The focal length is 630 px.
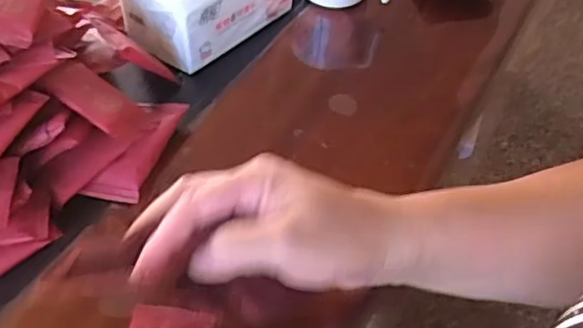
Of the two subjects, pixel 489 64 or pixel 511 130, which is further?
pixel 511 130

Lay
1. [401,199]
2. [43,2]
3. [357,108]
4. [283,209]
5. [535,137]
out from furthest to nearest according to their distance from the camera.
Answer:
[535,137], [357,108], [43,2], [401,199], [283,209]

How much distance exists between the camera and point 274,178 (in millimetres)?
338

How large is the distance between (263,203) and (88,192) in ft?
0.579

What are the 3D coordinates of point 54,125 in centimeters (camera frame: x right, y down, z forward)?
(-15.9, -2.6, 42.4)

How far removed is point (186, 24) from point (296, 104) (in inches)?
4.41

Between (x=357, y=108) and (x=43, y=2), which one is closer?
(x=43, y=2)

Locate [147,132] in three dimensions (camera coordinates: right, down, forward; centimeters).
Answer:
(-10.6, -2.4, 46.5)

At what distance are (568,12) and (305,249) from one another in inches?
74.09

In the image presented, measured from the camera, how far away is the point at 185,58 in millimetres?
534

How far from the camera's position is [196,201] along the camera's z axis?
335mm

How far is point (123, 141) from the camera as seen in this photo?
0.454 meters

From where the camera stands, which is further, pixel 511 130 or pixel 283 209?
pixel 511 130

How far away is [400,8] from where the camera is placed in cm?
60.5

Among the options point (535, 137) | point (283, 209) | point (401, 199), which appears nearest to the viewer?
point (283, 209)

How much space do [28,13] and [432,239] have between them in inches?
12.09

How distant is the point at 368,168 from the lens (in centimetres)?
48.3

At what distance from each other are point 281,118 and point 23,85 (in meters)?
0.192

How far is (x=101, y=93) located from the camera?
464mm

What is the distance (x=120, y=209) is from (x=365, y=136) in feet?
0.627

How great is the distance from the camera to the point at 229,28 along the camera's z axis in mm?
547

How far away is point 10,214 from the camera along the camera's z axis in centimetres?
40.6

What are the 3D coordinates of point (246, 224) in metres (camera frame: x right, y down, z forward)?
(-0.023, 0.030, 0.325)
